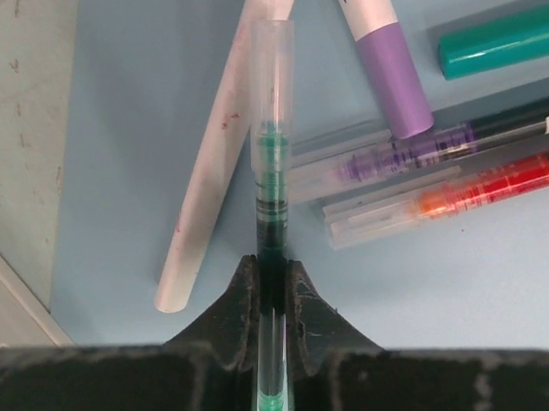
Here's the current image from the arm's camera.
Prompt: right or left: to end up in the horizontal centre of the frame, which way does the purple cap at (384, 50) move?
Response: Left

Prompt: Is the purple cap at (384, 50) narrow enough to fit between fingers that open to 0.026 m?
Response: Yes

